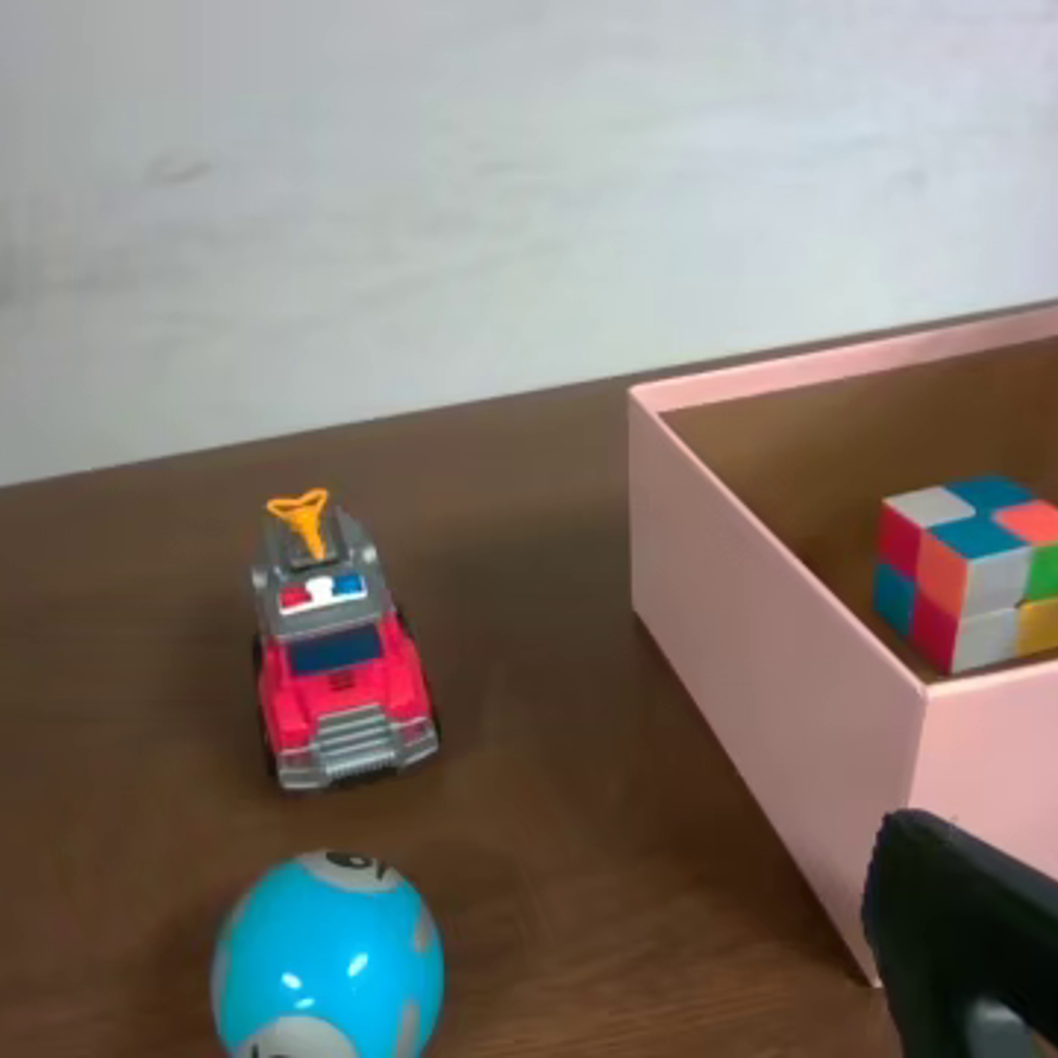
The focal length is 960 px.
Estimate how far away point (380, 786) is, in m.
0.347
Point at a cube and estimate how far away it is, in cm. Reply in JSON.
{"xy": [985, 553], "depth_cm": 32.9}
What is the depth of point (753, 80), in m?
0.566
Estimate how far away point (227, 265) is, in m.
0.578
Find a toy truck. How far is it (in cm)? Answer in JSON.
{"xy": [351, 724], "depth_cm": 32.7}
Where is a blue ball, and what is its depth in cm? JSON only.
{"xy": [324, 968], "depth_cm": 22.5}
